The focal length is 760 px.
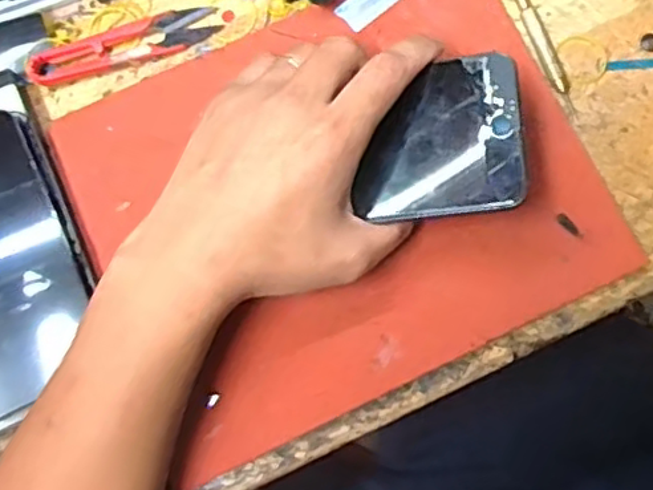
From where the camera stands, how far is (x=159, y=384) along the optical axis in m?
0.329

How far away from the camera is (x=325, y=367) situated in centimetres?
38.0

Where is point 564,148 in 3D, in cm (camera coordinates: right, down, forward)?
(12.6, -5.1, 38.7)

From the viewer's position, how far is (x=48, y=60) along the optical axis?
0.418 m

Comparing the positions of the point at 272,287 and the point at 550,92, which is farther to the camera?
the point at 550,92

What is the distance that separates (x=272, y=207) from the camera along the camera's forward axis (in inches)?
13.01

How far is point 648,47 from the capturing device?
15.58 inches

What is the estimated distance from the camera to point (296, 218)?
1.097 feet

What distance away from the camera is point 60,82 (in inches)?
16.56

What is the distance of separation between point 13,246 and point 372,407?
0.488 m

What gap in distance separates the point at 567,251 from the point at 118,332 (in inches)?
8.52

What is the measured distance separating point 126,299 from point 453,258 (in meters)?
0.156

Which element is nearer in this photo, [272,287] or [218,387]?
[272,287]

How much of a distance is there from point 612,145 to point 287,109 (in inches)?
7.03

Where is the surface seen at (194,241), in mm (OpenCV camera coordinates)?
(-56, -3, 334)

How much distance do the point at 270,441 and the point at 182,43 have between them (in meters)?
0.217

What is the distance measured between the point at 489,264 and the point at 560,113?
0.090 metres

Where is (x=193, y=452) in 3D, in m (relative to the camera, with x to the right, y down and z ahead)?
(-0.061, 0.096, 0.379)

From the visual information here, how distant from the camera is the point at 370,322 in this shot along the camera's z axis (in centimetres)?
38.0

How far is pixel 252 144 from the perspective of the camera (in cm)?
33.7
